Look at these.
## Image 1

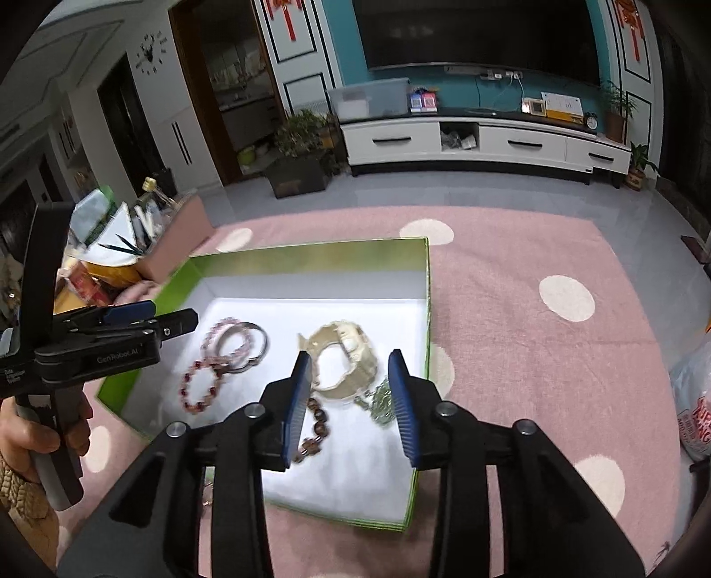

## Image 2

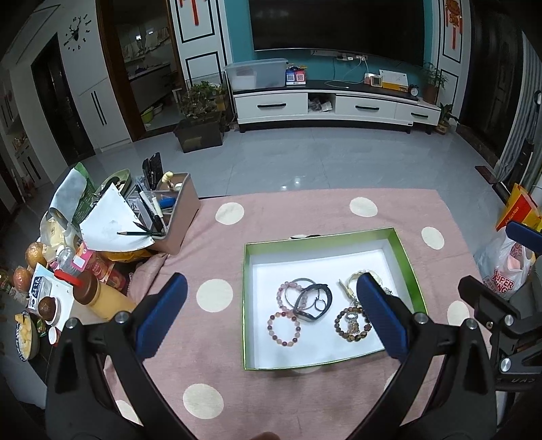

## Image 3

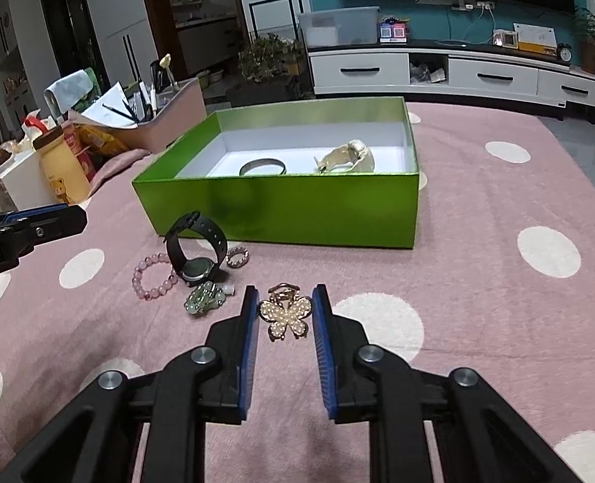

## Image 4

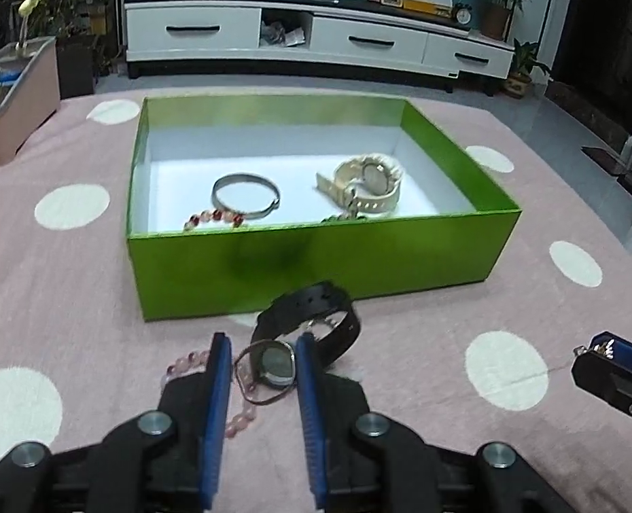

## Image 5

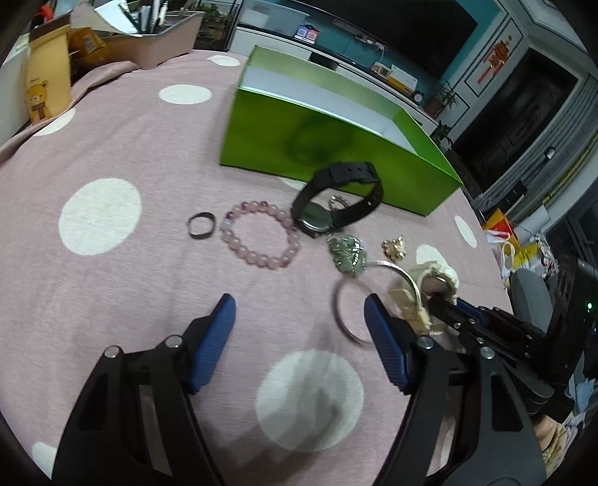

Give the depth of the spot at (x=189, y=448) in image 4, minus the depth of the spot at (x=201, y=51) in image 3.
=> -280.1 cm
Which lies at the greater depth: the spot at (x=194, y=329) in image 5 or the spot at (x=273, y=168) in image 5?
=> the spot at (x=273, y=168) in image 5
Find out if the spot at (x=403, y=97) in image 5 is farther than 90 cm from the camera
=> yep
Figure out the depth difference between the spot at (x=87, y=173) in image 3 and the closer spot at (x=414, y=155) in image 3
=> 28.4 cm
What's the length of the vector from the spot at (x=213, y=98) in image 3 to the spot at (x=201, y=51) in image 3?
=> 84.1 cm
